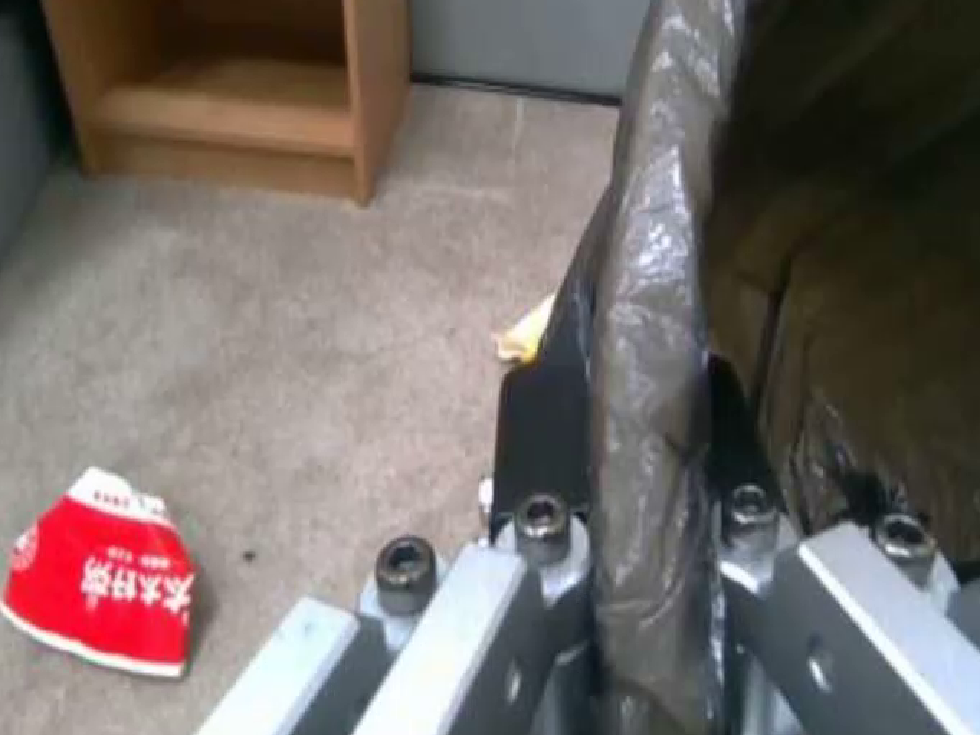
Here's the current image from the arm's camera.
Question: Figure out the length of the crushed red-and-white cup. Give it in millimetres. Digits only.
Answer: 152

Question: Tell me the distance from the viewpoint to the crushed red-and-white cup. Give it in millimetres. Digits only.
Answer: 553

